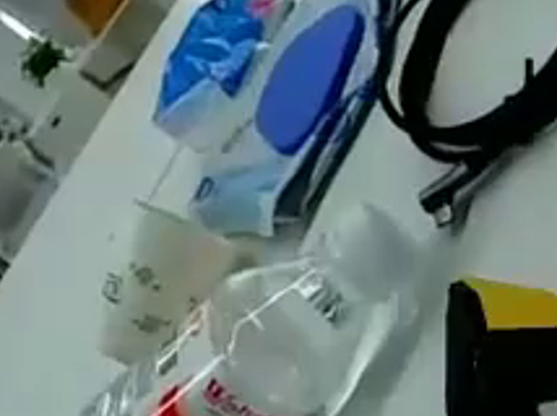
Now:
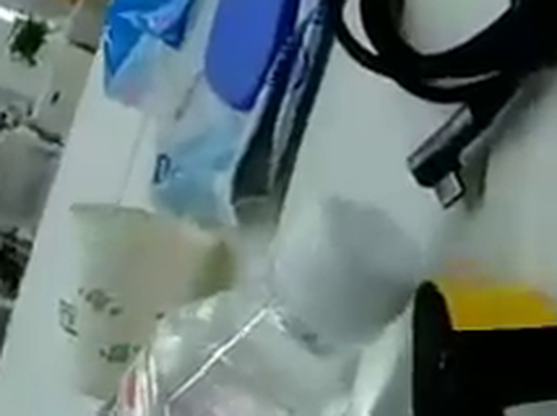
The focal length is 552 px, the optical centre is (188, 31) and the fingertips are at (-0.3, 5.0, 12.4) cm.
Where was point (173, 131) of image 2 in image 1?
[218, 160]
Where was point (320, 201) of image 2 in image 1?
[361, 204]
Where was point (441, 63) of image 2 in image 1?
[449, 134]
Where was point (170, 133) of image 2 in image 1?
[216, 162]
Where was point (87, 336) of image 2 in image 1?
[126, 305]
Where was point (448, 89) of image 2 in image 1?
[451, 153]
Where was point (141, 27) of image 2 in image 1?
[204, 72]
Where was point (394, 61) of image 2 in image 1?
[418, 127]
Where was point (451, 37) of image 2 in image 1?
[459, 118]
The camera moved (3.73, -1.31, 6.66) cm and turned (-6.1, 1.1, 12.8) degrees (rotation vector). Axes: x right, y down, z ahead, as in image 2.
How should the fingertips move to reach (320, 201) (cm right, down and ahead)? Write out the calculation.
Match in image 1: (361, 204)
Lens distortion: noticeable, but triangulation still works here
Corrected for the turn = (361, 204) rotated by (6.1, -1.1, -12.8) degrees = (372, 101)
Parallax in y = 101 - 201 = -100 px
Pixels from centre = 101 - 31 = 70 px
Depth = (focal length × move down - pixels from centre × move ahead) / parallax = (552 × (-1.31) - 70 × 6.66) / (-100) = (-723.12 - 466.2) / (-100) = -1189.32 / (-100) = 11.9 cm
Right of the camera ≈ 3.0 cm
Down from the camera ≈ 3.9 cm
From the fingertips = (right, down, depth) - fingertips = (3.0, 3.9, 11.9) - (-0.3, 5.0, 12.4) = (3.3, -1.1, -0.5) cm
If I closed now, would that point be between the fingertips? maybe
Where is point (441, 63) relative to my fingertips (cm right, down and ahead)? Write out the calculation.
Match in image 1: (449, 134)
Lens distortion: noticeable, but triangulation still works here
Corrected for the turn = (449, 134) rotated by (6.1, -1.1, -12.8) degrees = (444, 16)
Parallax in y = 16 - 63 = -47 px
Pixels from centre = 16 - 31 = -15 px
Depth = (focal length × move down - pixels from centre × move ahead) / parallax = (552 × (-1.31) - (-15) × 6.66) / (-47) = (-723.12 - (-99.9)) / (-47) = -623.22 / (-47) = 13.3 cm
Right of the camera ≈ 6.6 cm
Down from the camera ≈ 0.8 cm
From the fingertips = (right, down, depth) - fingertips = (6.6, 0.8, 13.3) - (-0.3, 5.0, 12.4) = (6.9, -4.2, 0.9) cm
If I closed now, would that point be between the fingertips? no
